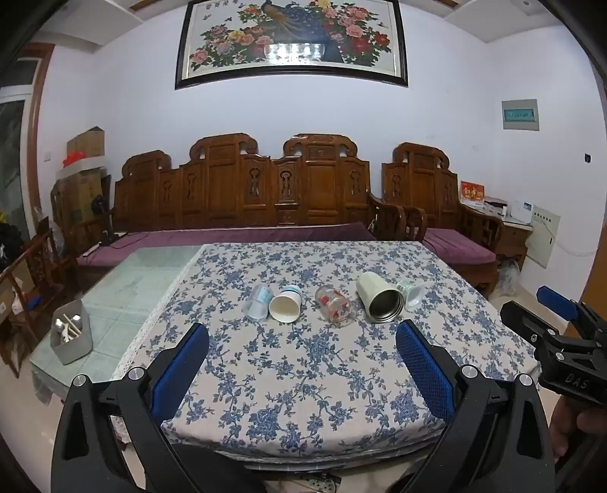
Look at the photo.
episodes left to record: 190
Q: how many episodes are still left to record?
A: there are 190 episodes left to record.
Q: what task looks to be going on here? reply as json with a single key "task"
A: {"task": "handling cups and containers on a table with grippers"}
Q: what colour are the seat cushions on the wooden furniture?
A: purple
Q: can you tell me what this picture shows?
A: a living room with carved wooden seating against a white wall, and a covered table in front with several cups and containers lying on it near black and blue grippers.
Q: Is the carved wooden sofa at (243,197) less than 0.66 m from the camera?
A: no
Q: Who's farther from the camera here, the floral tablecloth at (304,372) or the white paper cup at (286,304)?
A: the white paper cup
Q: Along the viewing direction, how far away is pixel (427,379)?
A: about 0.08 m
